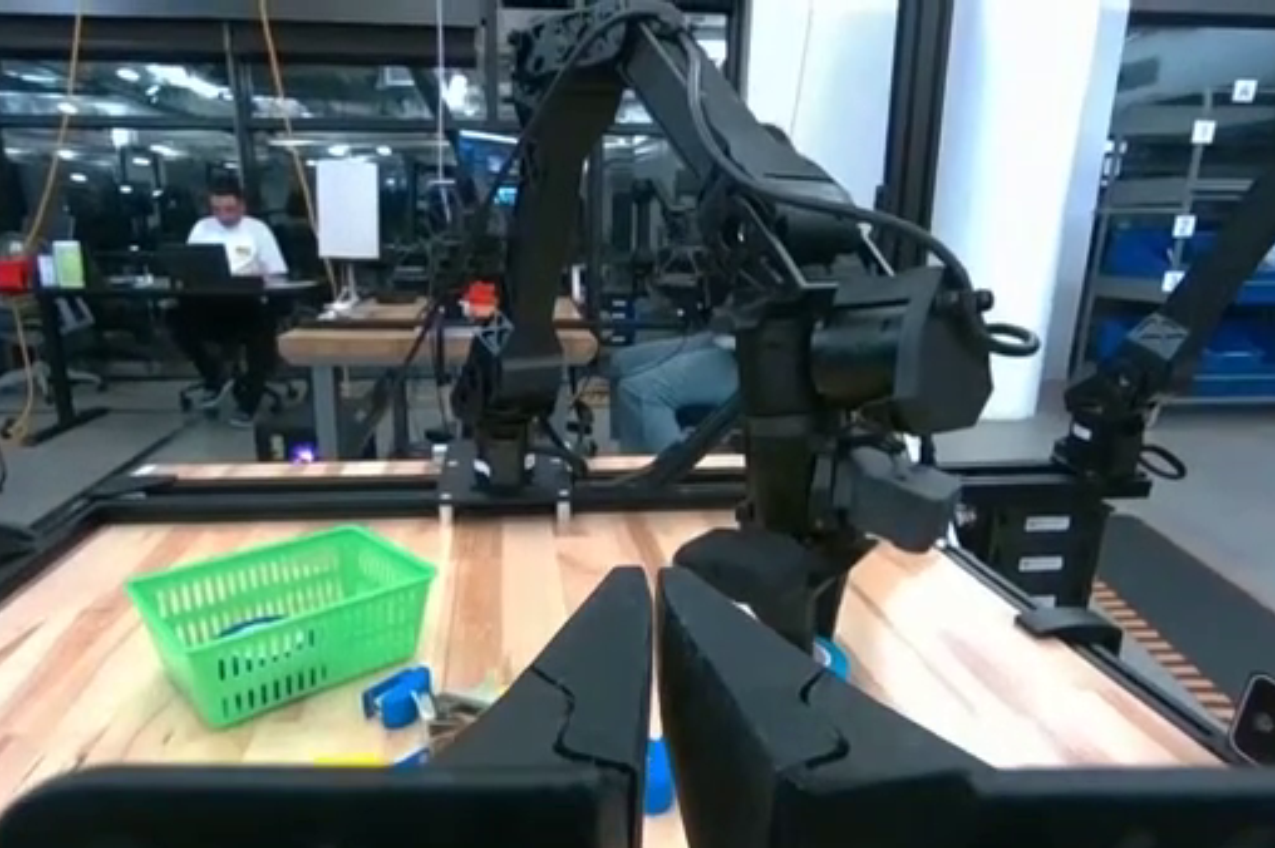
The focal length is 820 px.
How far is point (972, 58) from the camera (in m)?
3.792
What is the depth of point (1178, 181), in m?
4.403
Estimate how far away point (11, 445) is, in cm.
391.2
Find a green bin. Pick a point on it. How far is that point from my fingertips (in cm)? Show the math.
Where the fingertips would meet: pixel (655, 601), depth ≈ 11.0 cm
Green bin: pixel (287, 630), depth ≈ 44.1 cm
Forward = object depth - fingertip depth = 44.1 - 11.0 = 33.1 cm
Right of the fingertips ≈ -16.9 cm
Down from the fingertips ≈ 7.4 cm
Distance = √(forward² + right² + down²) = √(33.1² + (-16.9)² + 7.4²) = 37.9 cm
